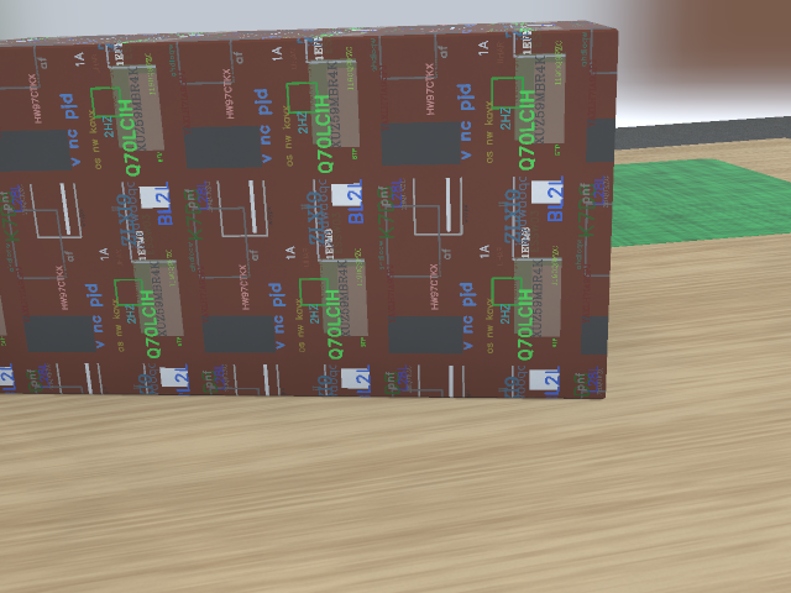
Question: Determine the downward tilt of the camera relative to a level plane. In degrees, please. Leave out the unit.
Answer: 17

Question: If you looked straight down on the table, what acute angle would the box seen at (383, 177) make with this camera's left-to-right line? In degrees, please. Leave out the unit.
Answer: 6

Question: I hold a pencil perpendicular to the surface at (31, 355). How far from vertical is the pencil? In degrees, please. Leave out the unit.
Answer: 90

